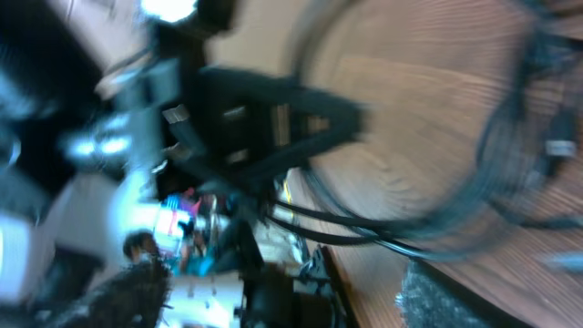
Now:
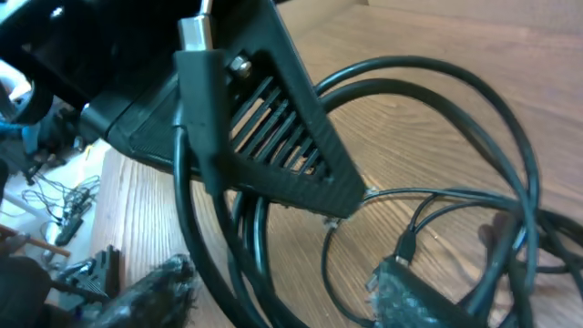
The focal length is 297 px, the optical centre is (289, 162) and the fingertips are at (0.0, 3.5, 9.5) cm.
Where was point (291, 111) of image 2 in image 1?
[285, 107]
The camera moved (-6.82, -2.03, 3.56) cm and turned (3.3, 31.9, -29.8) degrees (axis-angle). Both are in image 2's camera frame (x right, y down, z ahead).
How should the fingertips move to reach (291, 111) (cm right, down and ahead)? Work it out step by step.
Match in image 1: (285, 107)
Lens distortion: small
Corrected for the turn = (285, 107) rotated by (-3.3, -31.9, 29.8) degrees = (139, 76)
Disparity in x = 139 - 291 = -152 px
Pixels from centre = 139 - 289 = -150 px
Depth = (focal length × move right - pixels from centre × move ahead) / disparity = (297 × (-6.82) - (-150) × 3.56) / (-152) = (-2025.54 - (-534)) / (-152) = -1491.54 / (-152) = 9.8 cm
Right of the camera = (x - centre x) × depth / focal length = (291 - 289) × 9.8 / 297 = 0.1 cm
Down from the camera = (y - centre y) × depth / focal length = (111 - 162) × 9.8 / 297 = -1.7 cm
From the fingertips = (right, down, depth) - fingertips = (0.1, -1.7, 9.8) - (0.0, 3.5, 9.5) = (0.1, -5.2, 0.3) cm
Between the fingers? no
